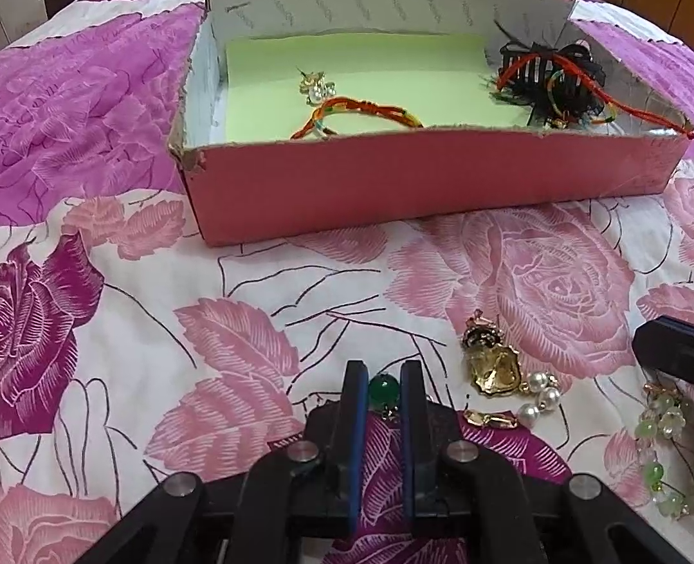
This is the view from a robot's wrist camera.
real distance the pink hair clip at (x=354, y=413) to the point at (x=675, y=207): not found
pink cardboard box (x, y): (x=420, y=184)
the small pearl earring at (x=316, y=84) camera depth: 22.1 cm
